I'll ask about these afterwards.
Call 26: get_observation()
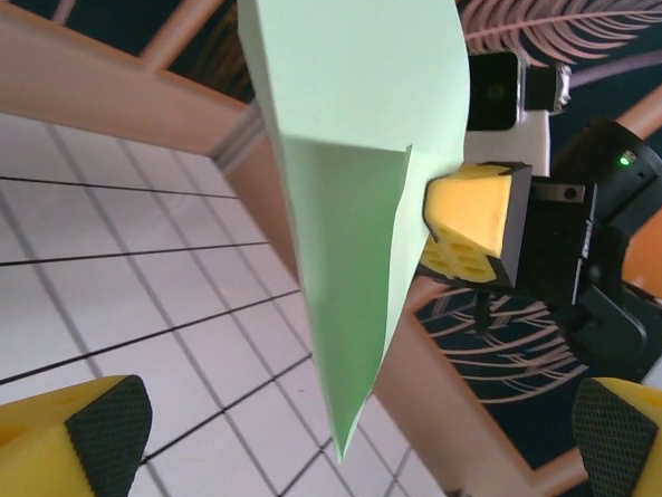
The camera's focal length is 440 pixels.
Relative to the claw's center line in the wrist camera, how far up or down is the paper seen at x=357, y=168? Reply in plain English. In the end effector frame, the vertical misalignment between the approach axis and the paper seen at x=357, y=168 is 0.032 metres up.
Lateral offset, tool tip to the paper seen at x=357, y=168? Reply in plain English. The lateral shift required before the jaws line up with the paper seen at x=357, y=168 is 0.001 metres left.
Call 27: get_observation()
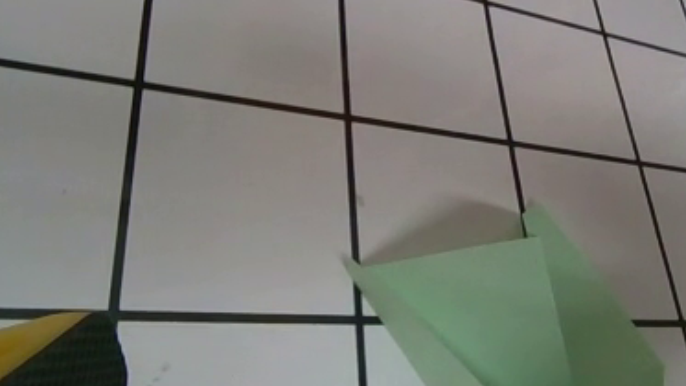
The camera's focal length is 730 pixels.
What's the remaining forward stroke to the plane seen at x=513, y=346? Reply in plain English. The gripper's remaining advance to be level with the plane seen at x=513, y=346 is 0.186 metres.
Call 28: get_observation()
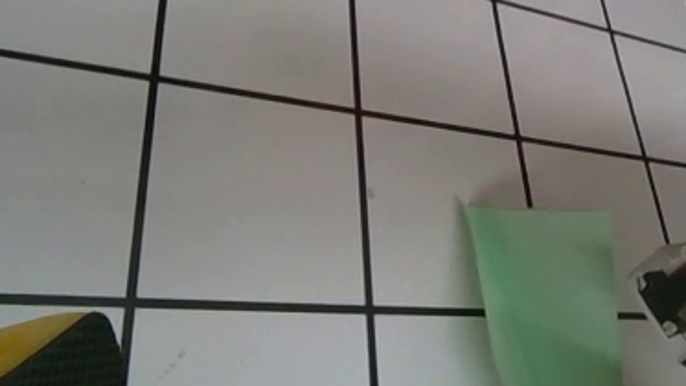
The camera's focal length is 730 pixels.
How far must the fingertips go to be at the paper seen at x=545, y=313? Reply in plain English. Distance from the fingertips to the paper seen at x=545, y=313: 0.289 metres.
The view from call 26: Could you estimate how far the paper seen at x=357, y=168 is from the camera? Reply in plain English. In camera coordinates, the paper seen at x=357, y=168 has a depth of 0.133 metres.
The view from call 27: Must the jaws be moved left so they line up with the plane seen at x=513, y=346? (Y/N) N
